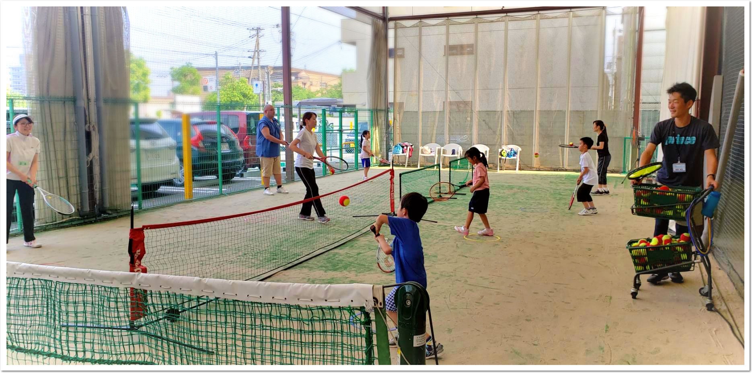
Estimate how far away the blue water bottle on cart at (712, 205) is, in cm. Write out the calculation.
Edges: (715, 190), (706, 217)
Actual size ≈ 22.6 cm
Apparent size = √((715 - 706)² + (217 - 190)²) = 28 px
Focal length ≈ 560 px
Distance from the camera = focal length · actual size / apparent size = 560 · 22.6 / 28 = 452.0 cm
